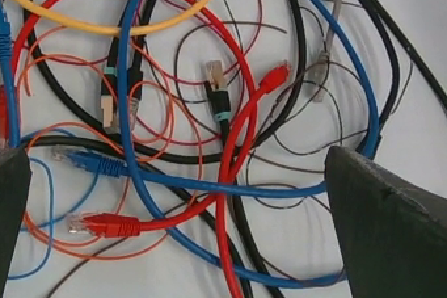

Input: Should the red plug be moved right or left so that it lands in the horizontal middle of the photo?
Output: right
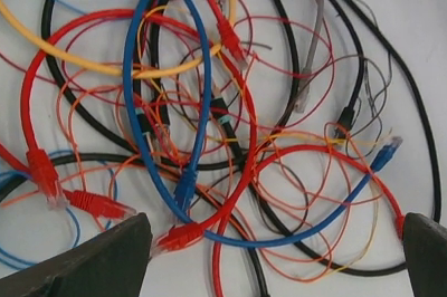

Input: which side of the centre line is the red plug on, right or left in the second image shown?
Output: left
